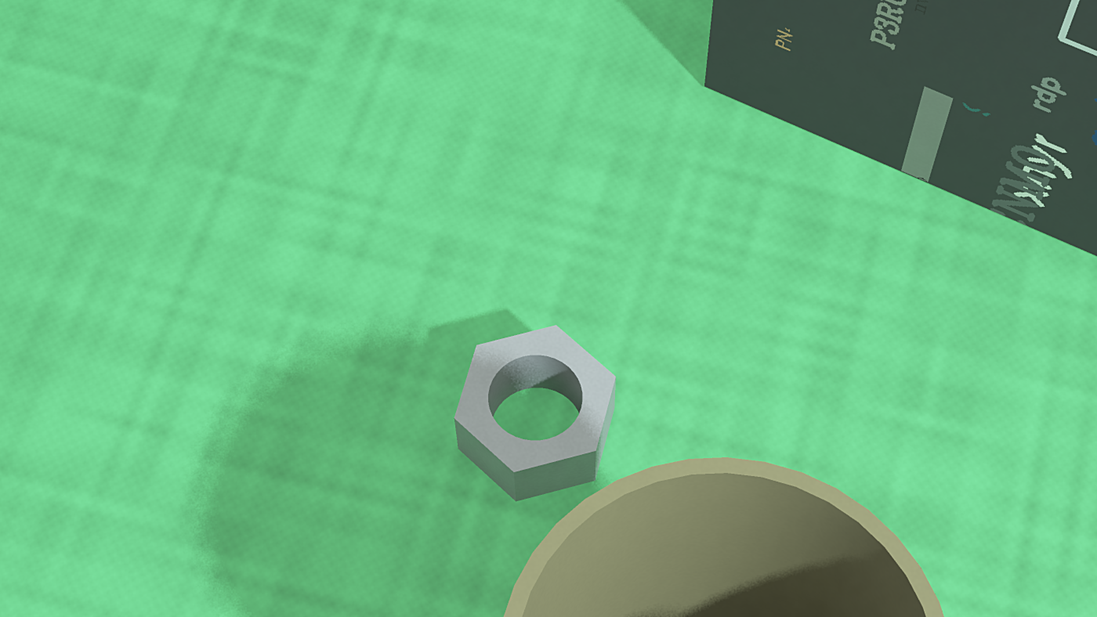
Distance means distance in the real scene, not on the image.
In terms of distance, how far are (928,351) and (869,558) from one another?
0.123 metres

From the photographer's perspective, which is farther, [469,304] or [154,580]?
[469,304]

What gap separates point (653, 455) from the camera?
17.68 inches

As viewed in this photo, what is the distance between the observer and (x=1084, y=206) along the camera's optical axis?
1.500ft

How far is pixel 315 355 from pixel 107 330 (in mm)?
50

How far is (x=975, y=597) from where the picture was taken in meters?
0.432

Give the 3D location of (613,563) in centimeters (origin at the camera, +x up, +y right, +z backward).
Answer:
(-4.7, 1.2, -36.2)

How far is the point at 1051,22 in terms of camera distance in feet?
1.348

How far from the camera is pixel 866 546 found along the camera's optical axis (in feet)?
1.131

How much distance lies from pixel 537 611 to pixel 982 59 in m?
0.169

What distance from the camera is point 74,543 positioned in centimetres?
44.1

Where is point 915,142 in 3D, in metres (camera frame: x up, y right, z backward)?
(0.039, 0.087, -0.469)

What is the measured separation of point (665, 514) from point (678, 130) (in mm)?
157

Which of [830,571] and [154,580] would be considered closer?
[830,571]

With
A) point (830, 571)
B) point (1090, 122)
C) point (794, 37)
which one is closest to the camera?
point (830, 571)

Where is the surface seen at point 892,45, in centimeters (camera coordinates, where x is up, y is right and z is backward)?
(5.9, 7.7, -44.4)

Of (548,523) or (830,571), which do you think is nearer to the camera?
(830,571)

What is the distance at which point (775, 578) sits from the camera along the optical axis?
37.3 cm

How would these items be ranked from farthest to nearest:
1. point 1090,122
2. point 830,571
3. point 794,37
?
point 794,37 > point 1090,122 > point 830,571

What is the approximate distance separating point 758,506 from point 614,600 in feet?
0.124

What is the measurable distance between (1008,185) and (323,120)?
0.548ft

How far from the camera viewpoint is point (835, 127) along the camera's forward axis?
0.481 meters

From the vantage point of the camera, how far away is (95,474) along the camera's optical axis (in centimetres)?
44.9
